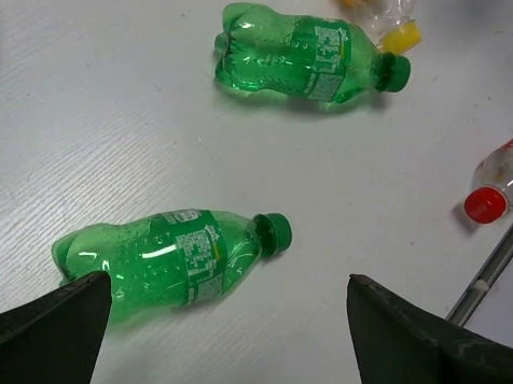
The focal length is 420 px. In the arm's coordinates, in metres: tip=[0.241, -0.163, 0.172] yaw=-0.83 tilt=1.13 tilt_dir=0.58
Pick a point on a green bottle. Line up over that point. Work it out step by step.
Green bottle: at (326, 60)
Spot straight below the gripper: (175, 302)
Offset right in the picture ≈ 0.103 m
Offset up in the picture ≈ 0.178 m
Picture right, in the arm's axes = (cos(yaw), sin(yaw)) = (cos(-0.83), sin(-0.83)) = (0.675, -0.738)
Picture up, in the arm's axes = (-sin(yaw), cos(yaw)) = (0.738, 0.675)
Move = offset right * picture right + offset up * picture up = 0.103 * (0.675, -0.738) + 0.178 * (0.738, 0.675) = (0.201, 0.044) m
Goal = tip + move = (0.241, -0.163) + (0.201, 0.044) = (0.442, -0.119) m
Distance to move = sqrt(0.201^2 + 0.044^2) = 0.206 m
Lined up already (within 0.02 m)? 0.206 >= 0.02, so no
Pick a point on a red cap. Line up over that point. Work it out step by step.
Red cap: at (485, 205)
Spot straight below the gripper: (175, 302)
Offset right in the picture ≈ 0.262 m
Offset up in the picture ≈ 0.086 m
Picture right, in the arm's axes = (cos(yaw), sin(yaw)) = (cos(-0.83), sin(-0.83)) = (0.675, -0.738)
Picture up, in the arm's axes = (-sin(yaw), cos(yaw)) = (0.738, 0.675)
Move = offset right * picture right + offset up * picture up = 0.262 * (0.675, -0.738) + 0.086 * (0.738, 0.675) = (0.240, -0.135) m
Goal = tip + move = (0.241, -0.163) + (0.240, -0.135) = (0.481, -0.298) m
Distance to move = sqrt(0.240^2 + (-0.135)^2) = 0.275 m
Lined up already (within 0.02 m)? 0.275 >= 0.02, so no
